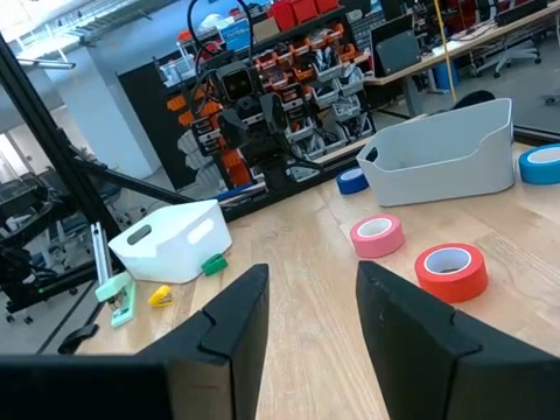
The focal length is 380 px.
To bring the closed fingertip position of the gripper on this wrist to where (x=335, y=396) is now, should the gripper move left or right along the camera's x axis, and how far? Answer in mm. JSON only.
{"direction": "right", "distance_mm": 35}

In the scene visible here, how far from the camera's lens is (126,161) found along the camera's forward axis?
475.2 centimetres

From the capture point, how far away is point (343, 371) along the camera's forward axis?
1.037 ft

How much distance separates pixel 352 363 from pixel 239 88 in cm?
43.2

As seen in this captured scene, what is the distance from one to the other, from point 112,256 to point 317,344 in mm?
524

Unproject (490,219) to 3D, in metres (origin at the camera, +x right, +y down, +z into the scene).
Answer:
(0.239, 0.011, 0.428)

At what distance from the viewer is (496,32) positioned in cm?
217.2

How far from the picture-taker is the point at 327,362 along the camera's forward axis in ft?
1.09

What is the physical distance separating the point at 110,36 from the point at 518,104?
4359 millimetres

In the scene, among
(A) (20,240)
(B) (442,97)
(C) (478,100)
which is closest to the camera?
(C) (478,100)

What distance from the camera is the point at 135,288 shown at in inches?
25.59

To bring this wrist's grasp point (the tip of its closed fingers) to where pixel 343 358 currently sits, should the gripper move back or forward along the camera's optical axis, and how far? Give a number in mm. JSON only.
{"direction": "forward", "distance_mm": 220}

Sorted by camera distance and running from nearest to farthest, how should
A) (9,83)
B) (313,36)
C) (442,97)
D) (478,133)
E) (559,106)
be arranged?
1. (478,133)
2. (9,83)
3. (313,36)
4. (559,106)
5. (442,97)

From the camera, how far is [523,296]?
31.3 centimetres

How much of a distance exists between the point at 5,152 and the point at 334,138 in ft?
12.42

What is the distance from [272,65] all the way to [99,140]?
327.5 centimetres

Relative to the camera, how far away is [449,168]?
1.555ft

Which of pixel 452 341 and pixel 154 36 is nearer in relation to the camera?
pixel 452 341

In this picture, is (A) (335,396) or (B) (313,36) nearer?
(A) (335,396)

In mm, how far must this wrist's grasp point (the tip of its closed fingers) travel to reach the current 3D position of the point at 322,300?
321

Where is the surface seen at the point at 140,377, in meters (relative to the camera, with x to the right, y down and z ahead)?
(-0.013, 0.016, 0.034)

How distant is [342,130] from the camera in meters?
2.38

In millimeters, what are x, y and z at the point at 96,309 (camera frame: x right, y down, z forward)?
(-317, 172, 640)

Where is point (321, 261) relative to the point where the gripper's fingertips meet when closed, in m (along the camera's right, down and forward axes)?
(0.045, 0.048, 0.380)

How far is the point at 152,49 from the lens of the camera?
4466mm

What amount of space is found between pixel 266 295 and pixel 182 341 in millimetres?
31

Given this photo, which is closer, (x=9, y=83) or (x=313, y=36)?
(x=9, y=83)
